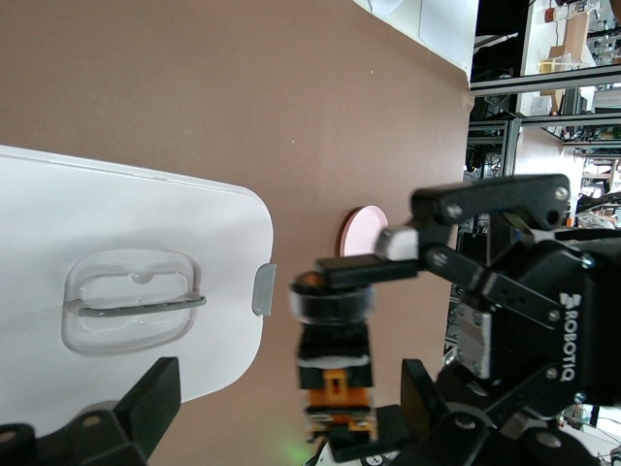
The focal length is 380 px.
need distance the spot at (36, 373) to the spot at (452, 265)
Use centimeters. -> 31.9
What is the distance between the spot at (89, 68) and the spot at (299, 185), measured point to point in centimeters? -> 37.5
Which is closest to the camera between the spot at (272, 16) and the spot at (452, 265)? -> spot at (452, 265)
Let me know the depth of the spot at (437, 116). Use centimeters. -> 110.1
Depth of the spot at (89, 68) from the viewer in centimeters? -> 42.2
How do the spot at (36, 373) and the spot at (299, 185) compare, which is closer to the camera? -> spot at (36, 373)
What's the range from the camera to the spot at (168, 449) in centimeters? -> 57.0
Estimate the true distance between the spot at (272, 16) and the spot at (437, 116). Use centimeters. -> 65.8
